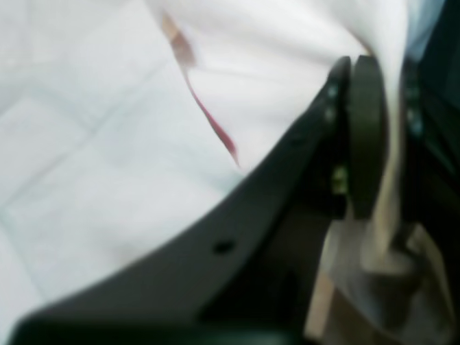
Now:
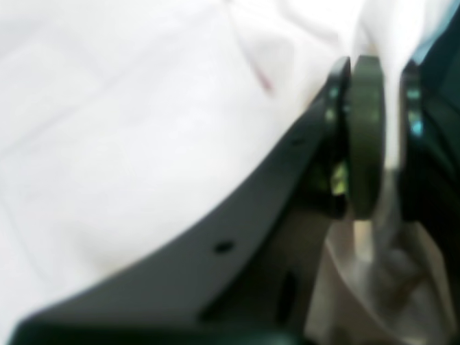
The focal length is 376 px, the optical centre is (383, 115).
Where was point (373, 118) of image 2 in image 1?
moved
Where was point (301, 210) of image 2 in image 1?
on the gripper
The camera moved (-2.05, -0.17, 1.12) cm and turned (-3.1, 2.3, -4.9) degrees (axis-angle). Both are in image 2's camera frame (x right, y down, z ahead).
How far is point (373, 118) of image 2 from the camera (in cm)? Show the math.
In image 1: it moved, so can't triangulate
Depth ~ 9.9 cm
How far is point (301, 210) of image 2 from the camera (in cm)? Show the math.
In image 1: it moves with the camera, so can't triangulate
Depth ~ 7.5 cm
